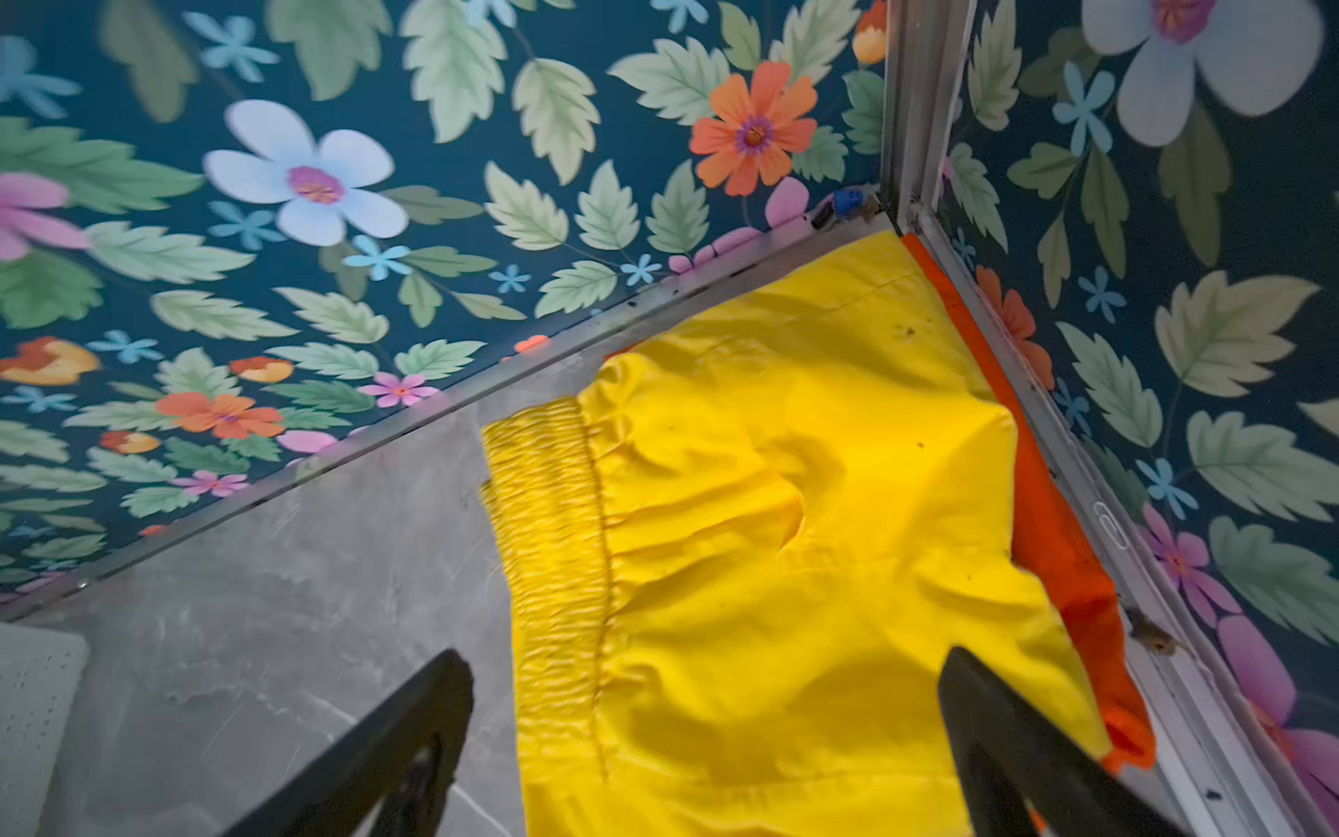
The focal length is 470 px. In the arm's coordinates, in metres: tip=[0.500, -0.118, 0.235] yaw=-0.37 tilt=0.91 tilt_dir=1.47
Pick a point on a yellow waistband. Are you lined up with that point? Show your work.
Yellow waistband: at (551, 522)
Spot straight below the gripper: (799, 637)
Gap right in the picture ≈ -0.118 m
Gap up in the picture ≈ 0.052 m
Picture right, in the arm's axes = (cos(yaw), sin(yaw)) = (cos(-0.37), sin(-0.37)) = (0.932, -0.362)
Picture up, in the arm's axes = (-sin(yaw), cos(yaw)) = (0.362, 0.932)
Move = gap right × picture right + gap up × picture up = -0.118 × (0.932, -0.362) + 0.052 × (0.362, 0.932) = (-0.091, 0.091) m
Goal = tip + move = (0.500, -0.118) + (-0.091, 0.091) = (0.409, -0.027) m
Distance to move = √((-0.091)² + 0.091²) = 0.129 m
Lined up (within 0.02 m)? 0.129 ≥ 0.02, so no
